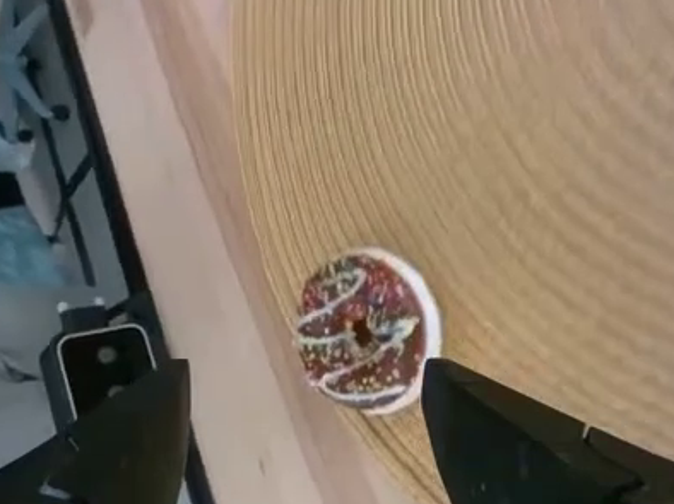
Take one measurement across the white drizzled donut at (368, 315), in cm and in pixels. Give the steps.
Physical size ≈ 4.6 cm
Opposite edges: (333, 399), (400, 260)
Size in pixels = sqrt((400 - 333)^2 + (399 - 260)^2) = 154 px
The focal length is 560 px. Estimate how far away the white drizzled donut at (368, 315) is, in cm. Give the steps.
Distance from the camera = focal length * physical size / size in pixels = 560 * 4.6 / 154 = 16.7 cm
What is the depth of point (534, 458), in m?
0.071
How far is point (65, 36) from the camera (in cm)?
32.1
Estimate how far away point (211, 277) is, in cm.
24.2
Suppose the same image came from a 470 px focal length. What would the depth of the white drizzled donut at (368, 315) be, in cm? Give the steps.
Distance from the camera = focal length * physical size / size in pixels = 470 * 4.6 / 154 = 14.0 cm
